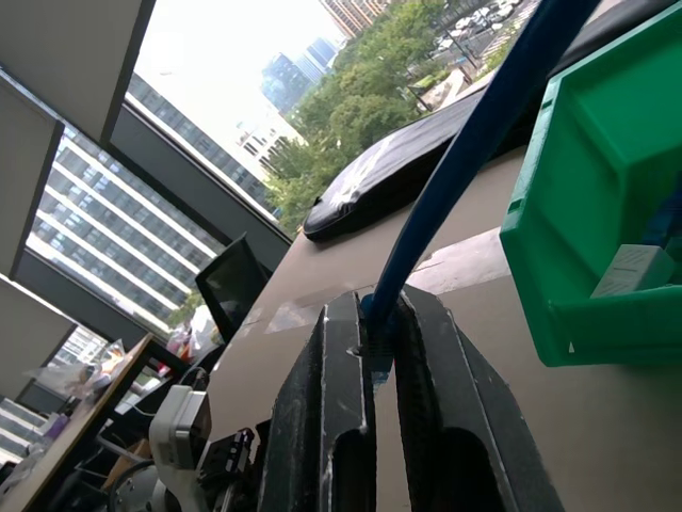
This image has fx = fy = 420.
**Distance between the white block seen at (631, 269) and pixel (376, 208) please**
Approx. 41.9 centimetres.

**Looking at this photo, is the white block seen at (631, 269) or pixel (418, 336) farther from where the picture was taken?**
The white block seen at (631, 269).

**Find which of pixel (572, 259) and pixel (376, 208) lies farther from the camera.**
Pixel (376, 208).

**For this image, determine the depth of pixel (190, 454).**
Approx. 28.1 centimetres.

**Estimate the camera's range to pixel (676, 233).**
Approx. 20.2 centimetres.

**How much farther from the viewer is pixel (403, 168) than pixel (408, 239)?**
Approx. 46.6 centimetres.

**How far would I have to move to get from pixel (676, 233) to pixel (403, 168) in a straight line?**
Approx. 36.1 centimetres.

